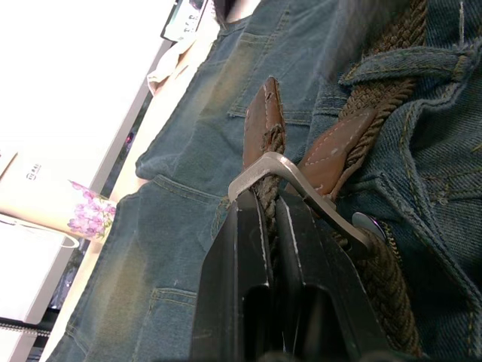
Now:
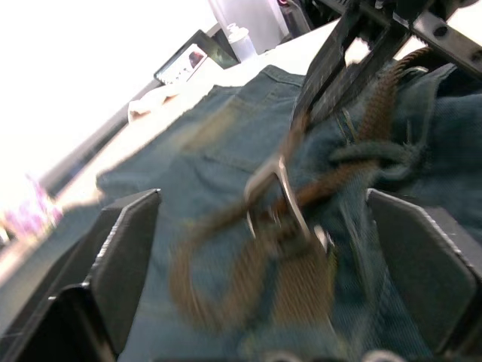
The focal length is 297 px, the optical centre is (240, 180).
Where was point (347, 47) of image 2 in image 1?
out of view
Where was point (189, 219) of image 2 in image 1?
[226, 194]
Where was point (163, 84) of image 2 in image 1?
[175, 42]
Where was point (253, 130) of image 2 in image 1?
[273, 67]
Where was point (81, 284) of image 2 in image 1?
on the gripper
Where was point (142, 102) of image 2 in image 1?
[158, 70]
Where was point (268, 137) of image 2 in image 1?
[291, 71]
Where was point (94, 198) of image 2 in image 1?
[139, 187]
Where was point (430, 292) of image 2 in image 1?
on the gripper
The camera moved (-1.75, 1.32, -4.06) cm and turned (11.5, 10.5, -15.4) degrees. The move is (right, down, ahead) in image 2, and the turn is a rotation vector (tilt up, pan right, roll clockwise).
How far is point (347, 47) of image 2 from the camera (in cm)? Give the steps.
In image 1: out of view, so can't triangulate
Estimated depth ≈ 17.0 cm
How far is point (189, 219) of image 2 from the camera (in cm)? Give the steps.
In image 1: (226, 194)
Lens distortion: small
Without the rotation = (226, 194) rotated by (-11.5, -10.5, 15.4) degrees = (158, 244)
Disparity in x = 158 − 189 = -31 px
Pixels from centre = 158 − 240 = -82 px
Depth = (focal length × move right − pixels from centre × move ahead) / disparity = (297 × (-1.75) − (-82) × (-4.06)) / (-31) = (-519.75 − 332.92) / (-31) = -852.67 / (-31) = 27.5 cm
